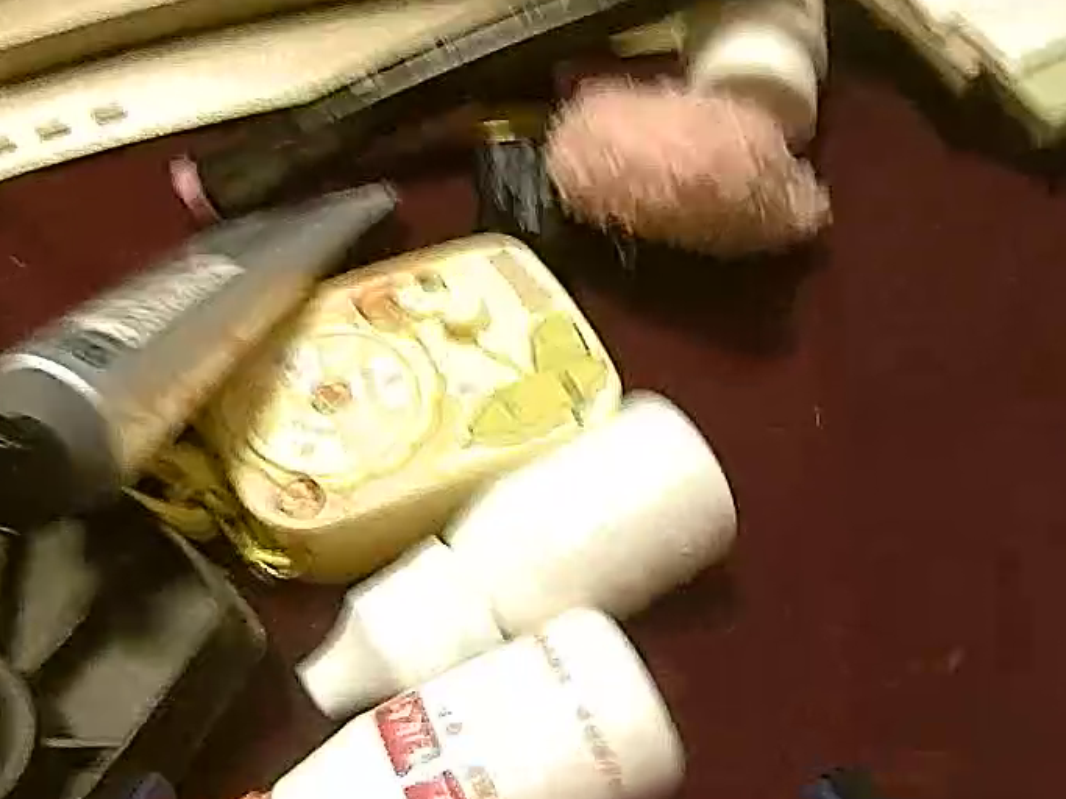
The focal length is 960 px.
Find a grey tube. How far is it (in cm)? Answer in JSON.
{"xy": [170, 350], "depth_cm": 12.4}
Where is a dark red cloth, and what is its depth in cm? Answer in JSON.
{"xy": [1044, 459], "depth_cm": 16.1}
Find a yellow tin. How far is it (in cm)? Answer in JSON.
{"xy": [405, 397], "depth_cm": 14.6}
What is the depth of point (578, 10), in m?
0.175
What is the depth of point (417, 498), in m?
0.139
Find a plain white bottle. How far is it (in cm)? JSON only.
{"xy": [576, 522], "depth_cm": 12.9}
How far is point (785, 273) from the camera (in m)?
0.182
